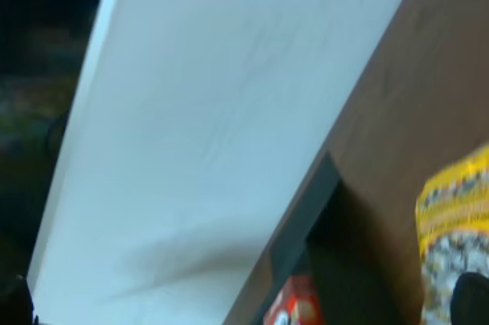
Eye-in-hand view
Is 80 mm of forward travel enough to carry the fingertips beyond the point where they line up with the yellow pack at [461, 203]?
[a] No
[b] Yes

a

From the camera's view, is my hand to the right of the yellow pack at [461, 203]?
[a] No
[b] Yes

a

